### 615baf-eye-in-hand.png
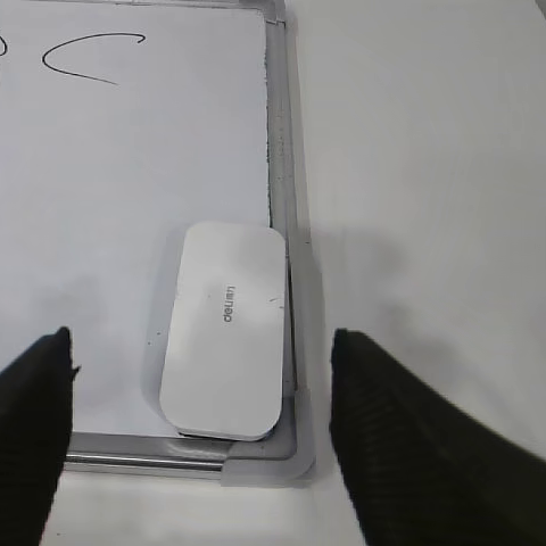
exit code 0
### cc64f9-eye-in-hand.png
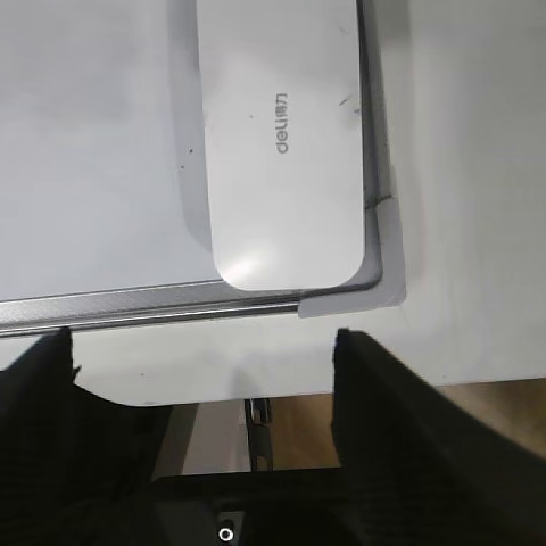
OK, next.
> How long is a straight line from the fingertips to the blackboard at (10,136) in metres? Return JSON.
{"value_m": 0.184}
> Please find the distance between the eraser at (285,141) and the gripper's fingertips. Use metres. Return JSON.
{"value_m": 0.120}
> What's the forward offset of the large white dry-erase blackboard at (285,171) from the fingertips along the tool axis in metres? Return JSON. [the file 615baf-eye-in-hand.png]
{"value_m": 0.305}
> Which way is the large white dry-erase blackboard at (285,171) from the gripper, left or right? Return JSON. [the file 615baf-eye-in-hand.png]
{"value": "right"}
